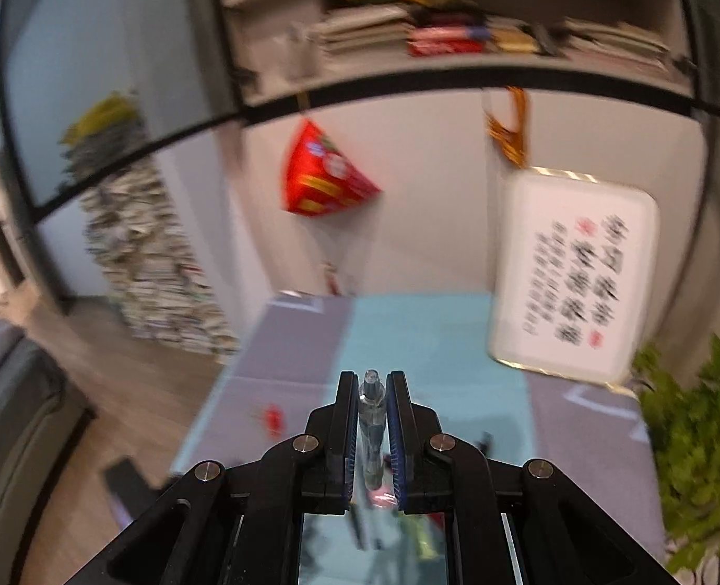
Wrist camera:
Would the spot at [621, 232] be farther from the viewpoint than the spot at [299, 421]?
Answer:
no
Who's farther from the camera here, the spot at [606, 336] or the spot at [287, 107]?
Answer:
the spot at [287, 107]
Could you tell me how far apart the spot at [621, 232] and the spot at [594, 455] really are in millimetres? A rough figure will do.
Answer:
~251 millimetres
